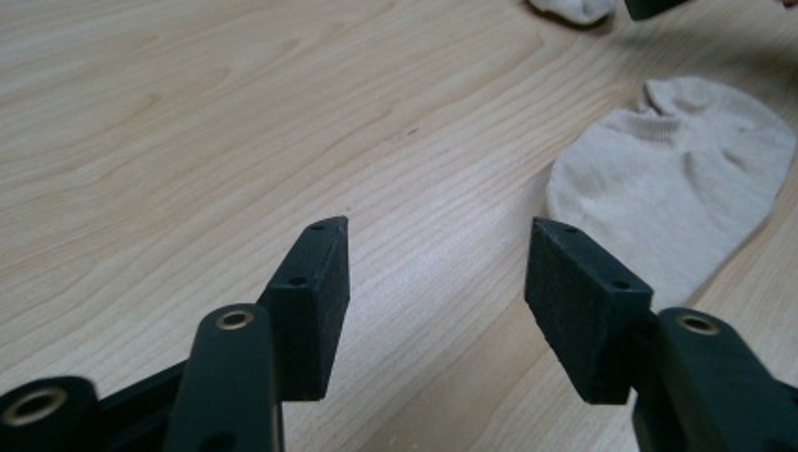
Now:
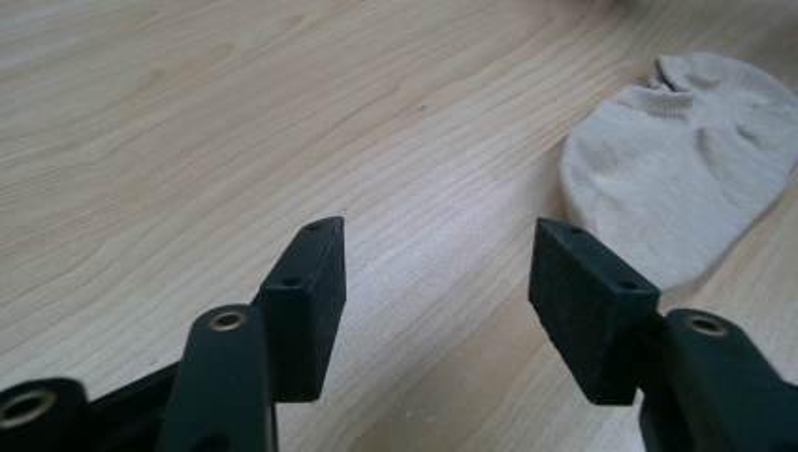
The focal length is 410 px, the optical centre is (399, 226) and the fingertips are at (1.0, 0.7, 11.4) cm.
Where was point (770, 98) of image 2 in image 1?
[756, 123]
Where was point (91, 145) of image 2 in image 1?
[87, 168]
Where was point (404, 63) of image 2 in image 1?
[397, 87]
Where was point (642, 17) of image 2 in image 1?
[631, 42]
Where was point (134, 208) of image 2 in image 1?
[127, 230]
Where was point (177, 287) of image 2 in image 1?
[167, 310]
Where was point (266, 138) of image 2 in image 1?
[259, 161]
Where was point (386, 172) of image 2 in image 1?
[376, 195]
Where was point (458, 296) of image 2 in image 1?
[444, 320]
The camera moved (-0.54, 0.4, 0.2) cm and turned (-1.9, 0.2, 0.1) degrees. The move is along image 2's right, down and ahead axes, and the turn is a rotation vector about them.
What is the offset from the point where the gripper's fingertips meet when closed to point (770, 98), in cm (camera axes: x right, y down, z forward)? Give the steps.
Same point in image 1: (756, 123)
Lens distortion: small
With the camera's turn undone = (756, 123) rotated by (1.9, -0.2, -0.1) degrees = (756, 108)
Shift in x = 756 - 770 = -14 px
Pixels from centre = 756 - 399 = 357 px
Depth = (focal length * move right - pixels from centre * move ahead) / shift = (410 * (-0.54) - 357 * 0.2) / (-14) = (-221.4 - 71.4) / (-14) = -292.8 / (-14) = 20.9 cm
Right of the camera ~ 19.1 cm
Down from the camera ~ -6.6 cm
From the fingertips = (right, down, depth) - fingertips = (19.1, -6.6, 20.9) - (1.0, 0.7, 11.4) = (18.1, -7.3, 9.5) cm
Between the fingers? no
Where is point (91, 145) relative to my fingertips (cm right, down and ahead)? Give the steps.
Same point in image 1: (87, 168)
Lens distortion: small
With the camera's turn undone = (87, 168) rotated by (1.9, -0.2, -0.1) degrees = (83, 154)
Shift in y = 154 - 145 = 9 px, too small to triangulate
Depth ~ 19.0 cm
Right of the camera = (x - centre x) * depth / focal length = (91 - 399) * 19.0 / 410 = -14.3 cm
Down from the camera = (y - centre y) * depth / focal length = (145 - 226) * 19.0 / 410 = -3.8 cm
From the fingertips = (right, down, depth) - fingertips = (-14.3, -3.8, 19.0) - (1.0, 0.7, 11.4) = (-15.3, -4.5, 7.6) cm
Between the fingers? no
